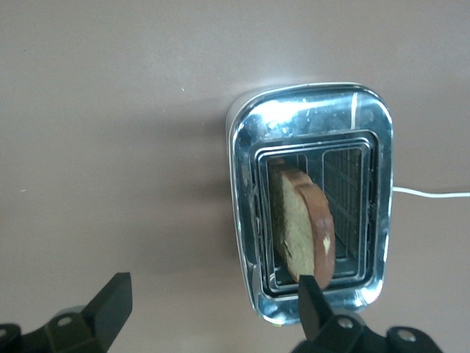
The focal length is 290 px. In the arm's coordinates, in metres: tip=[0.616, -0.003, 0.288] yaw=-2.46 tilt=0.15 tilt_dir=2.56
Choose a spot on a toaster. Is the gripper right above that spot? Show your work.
Toaster: pixel (330, 130)
Spot straight below the gripper: (219, 168)
Error right in the picture: about 0.102 m
Error up in the picture: about 0.075 m
Picture right, in the arm's axes = (cos(yaw), sin(yaw)) = (cos(-2.46), sin(-2.46)) = (-0.777, -0.630)
Picture up, in the arm's axes = (-sin(yaw), cos(yaw)) = (0.630, -0.777)
Move = error right * picture right + error up * picture up = 0.102 * (-0.777, -0.630) + 0.075 * (0.630, -0.777) = (-0.032, -0.123) m
New position = tip + move = (0.616, -0.003) + (-0.032, -0.123) = (0.584, -0.126) m
Distance to move = sqrt((-0.032)^2 + (-0.123)^2) = 0.127 m
Lined up (within 0.02 m)? 0.127 >= 0.02, so no
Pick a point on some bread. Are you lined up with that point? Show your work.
Bread: pixel (301, 216)
Spot straight below the gripper: (219, 168)
Error right in the picture: about 0.070 m
Error up in the picture: about 0.007 m (measured in the arm's xy plane; from this camera angle, the point appears below the landing spot)
Picture right, in the arm's axes = (cos(yaw), sin(yaw)) = (cos(-2.46), sin(-2.46)) = (-0.777, -0.630)
Picture up, in the arm's axes = (-sin(yaw), cos(yaw)) = (0.630, -0.777)
Move = error right * picture right + error up * picture up = 0.070 * (-0.777, -0.630) + 0.007 * (0.630, -0.777) = (-0.050, -0.050) m
New position = tip + move = (0.616, -0.003) + (-0.050, -0.050) = (0.566, -0.053) m
Distance to move = sqrt((-0.050)^2 + (-0.050)^2) = 0.071 m
Lined up (within 0.02 m)? 0.071 >= 0.02, so no
